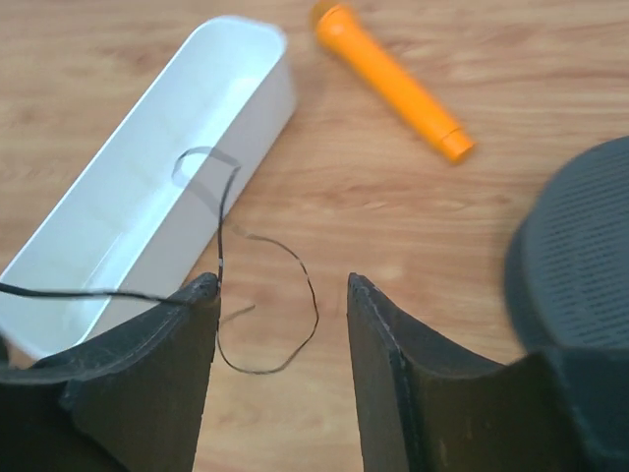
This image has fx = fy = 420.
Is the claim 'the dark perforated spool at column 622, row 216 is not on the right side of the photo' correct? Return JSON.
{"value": "no"}
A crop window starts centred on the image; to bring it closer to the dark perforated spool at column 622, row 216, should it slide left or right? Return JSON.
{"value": "right"}
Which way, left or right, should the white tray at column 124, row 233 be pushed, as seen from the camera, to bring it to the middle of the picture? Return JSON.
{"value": "right"}
